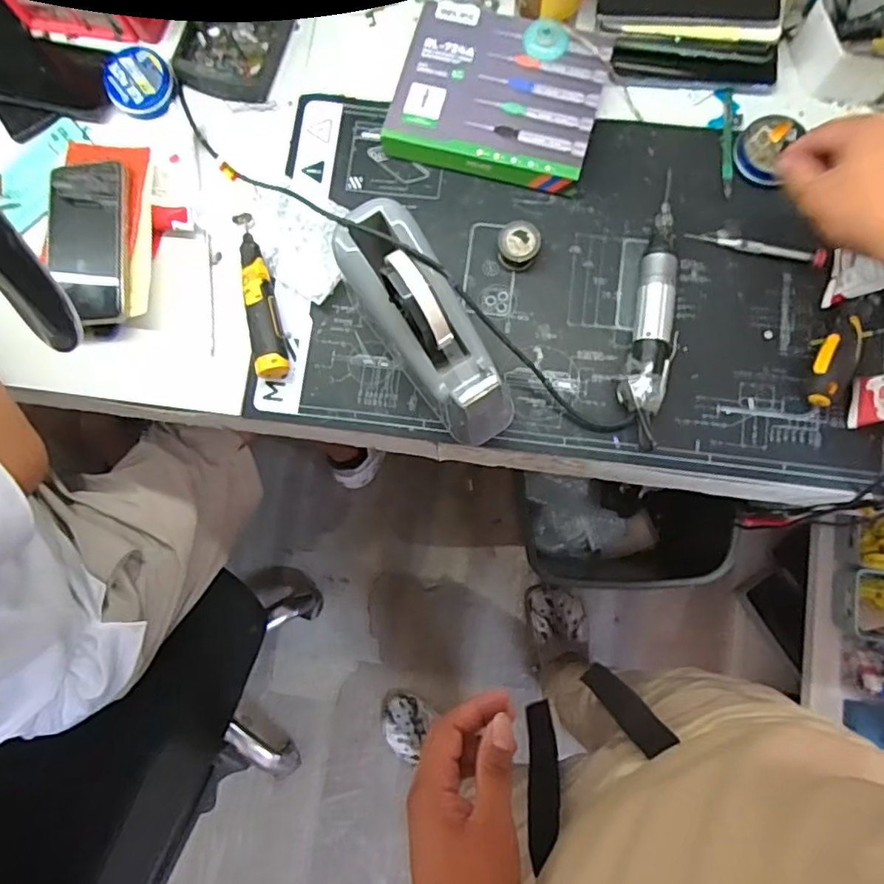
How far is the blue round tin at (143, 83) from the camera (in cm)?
59.5
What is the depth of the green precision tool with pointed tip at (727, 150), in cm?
57.4
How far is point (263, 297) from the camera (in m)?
0.547
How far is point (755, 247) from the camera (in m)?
0.548
